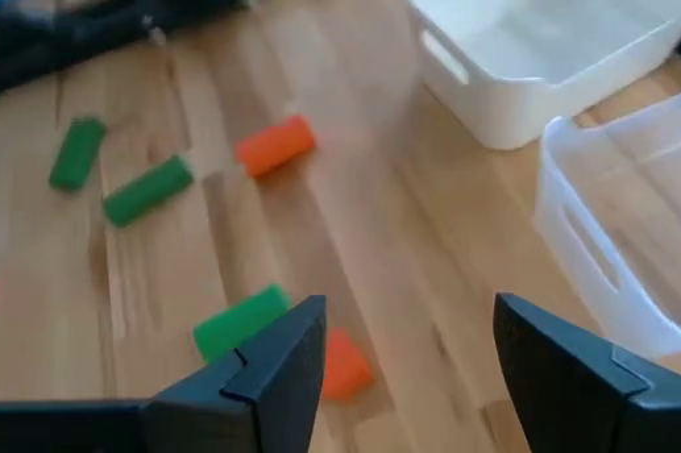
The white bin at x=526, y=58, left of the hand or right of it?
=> It's right for the white bin at x=526, y=58.
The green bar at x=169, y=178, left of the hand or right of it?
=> It's left for the green bar at x=169, y=178.
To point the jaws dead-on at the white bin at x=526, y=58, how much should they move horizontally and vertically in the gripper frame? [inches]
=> The gripper should go 4.9 inches right and 2.9 inches up.
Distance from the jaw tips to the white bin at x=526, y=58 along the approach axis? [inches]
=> About 12.3 inches.
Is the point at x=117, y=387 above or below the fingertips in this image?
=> In the image, the point at x=117, y=387 is below the fingertips.
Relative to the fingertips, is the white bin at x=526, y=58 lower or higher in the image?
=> In the image, the white bin at x=526, y=58 appears higher than the fingertips.
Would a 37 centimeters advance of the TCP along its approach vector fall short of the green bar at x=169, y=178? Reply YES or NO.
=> NO
